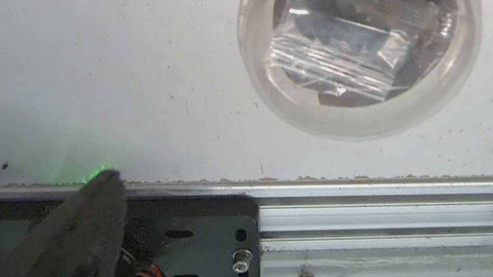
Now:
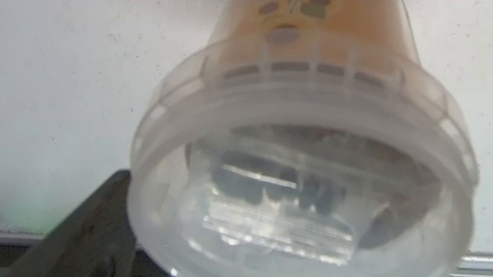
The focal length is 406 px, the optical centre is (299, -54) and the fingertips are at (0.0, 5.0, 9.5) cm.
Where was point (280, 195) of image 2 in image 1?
[342, 36]
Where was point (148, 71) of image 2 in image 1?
[191, 2]
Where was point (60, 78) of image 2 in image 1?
[109, 11]
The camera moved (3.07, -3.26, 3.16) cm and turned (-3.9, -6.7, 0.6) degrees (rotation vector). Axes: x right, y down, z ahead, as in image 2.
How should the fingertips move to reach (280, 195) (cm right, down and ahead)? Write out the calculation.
In image 1: (342, 36)
Lens distortion: small
Corrected for the turn = (342, 36) rotated by (3.9, 6.7, -0.6) degrees = (391, 8)
Parallax in y = 8 - 195 = -187 px
Pixels from centre = 8 - (-54) = 62 px
Depth = (focal length · move down - pixels from centre · move ahead) / parallax = (406 · (-3.26) - 62 · 3.16) / (-187) = (-1323.56 - 195.92) / (-187) = -1519.48 / (-187) = 8.1 cm
Right of the camera ≈ -0.4 cm
Down from the camera ≈ 4.7 cm
From the fingertips = (right, down, depth) - fingertips = (-0.4, 4.7, 8.1) - (0.0, 5.0, 9.5) = (-0.4, -0.3, -1.4) cm
If I closed now, would that point be between the fingertips? yes
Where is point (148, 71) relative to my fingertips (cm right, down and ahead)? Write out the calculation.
In image 1: (191, 2)
Lens distortion: small
Corrected for the turn = (191, 2) rotated by (3.9, 6.7, -0.6) degrees = (242, -26)
Parallax in y = -26 - 71 = -97 px
Pixels from centre = -26 - (-54) = 28 px
Depth = (focal length · move down - pixels from centre · move ahead) / parallax = (406 · (-3.26) - 28 · 3.16) / (-97) = (-1323.56 - 88.48) / (-97) = -1412.04 / (-97) = 14.6 cm
Right of the camera ≈ -5.4 cm
Down from the camera ≈ 4.2 cm
From the fingertips = (right, down, depth) - fingertips = (-5.4, 4.2, 14.6) - (0.0, 5.0, 9.5) = (-5.4, -0.8, 5.1) cm
If I closed now, would that point be between the fingertips? no
